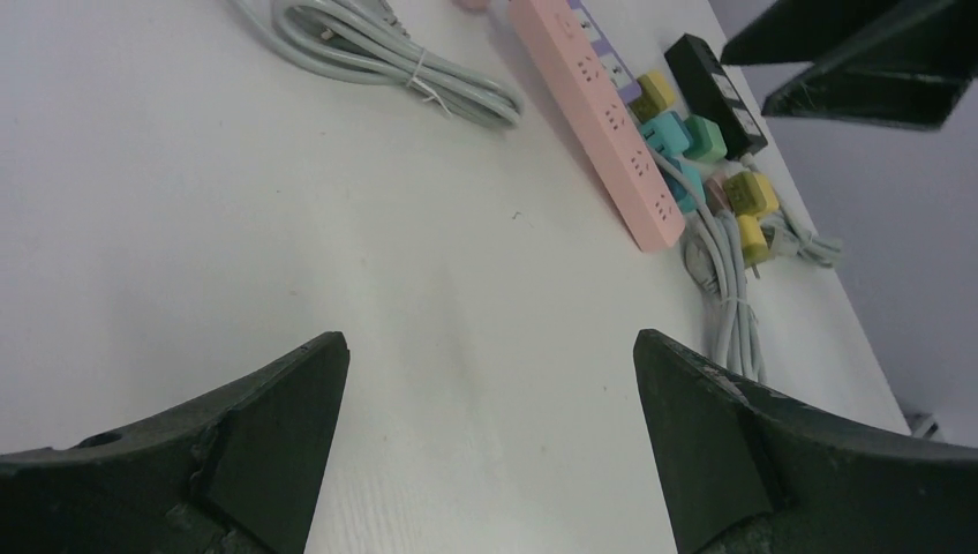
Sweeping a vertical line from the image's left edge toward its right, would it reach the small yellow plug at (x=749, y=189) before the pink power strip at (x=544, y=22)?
No.
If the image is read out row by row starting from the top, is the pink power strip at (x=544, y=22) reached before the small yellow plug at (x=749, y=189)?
Yes.
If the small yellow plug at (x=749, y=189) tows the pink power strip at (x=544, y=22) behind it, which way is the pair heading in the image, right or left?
Right.
